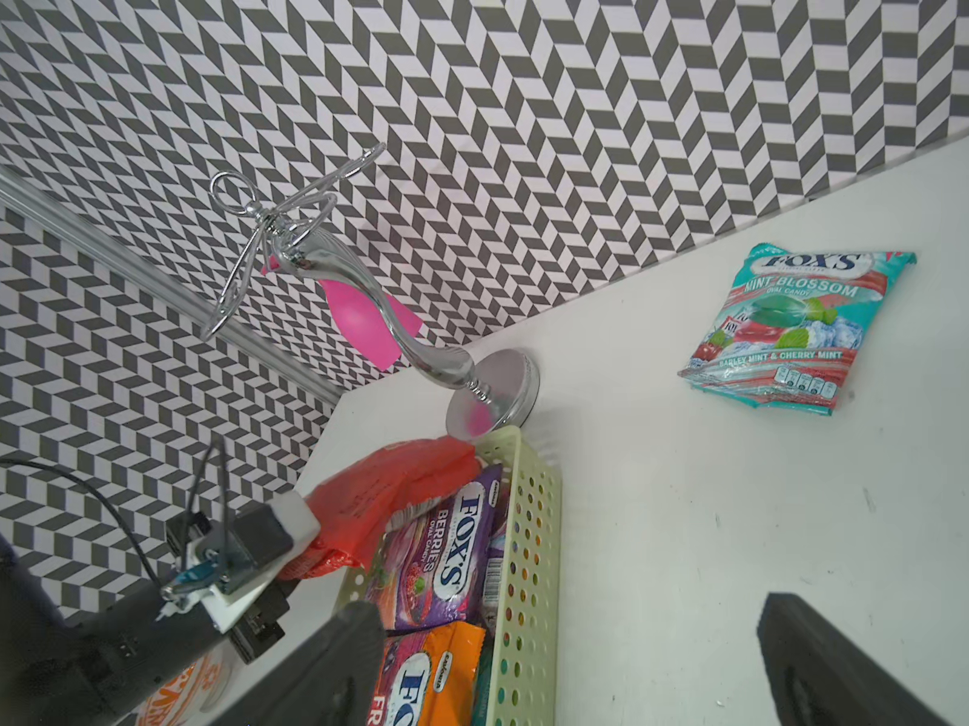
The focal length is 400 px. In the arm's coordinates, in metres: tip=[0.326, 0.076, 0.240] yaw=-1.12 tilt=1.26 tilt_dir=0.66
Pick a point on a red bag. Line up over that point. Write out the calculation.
Red bag: pixel (387, 490)
Where the gripper would land: (753, 712)
Gap right in the image ≈ -0.204 m
Gap up in the image ≈ 0.125 m
Image right, in the arm's axes = (cos(yaw), sin(yaw)) = (cos(-1.12), sin(-1.12)) = (0.436, -0.900)
Image up, in the arm's axes = (-sin(yaw), cos(yaw)) = (0.900, 0.436)
Move = gap right * image right + gap up * image up = -0.204 * (0.436, -0.900) + 0.125 * (0.900, 0.436) = (0.024, 0.238) m
Goal = tip + move = (0.326, 0.076) + (0.024, 0.238) = (0.350, 0.314) m
Length of the move = sqrt(0.024^2 + 0.238^2) = 0.239 m
Lined up already (within 0.02 m)? 0.239 >= 0.02, so no
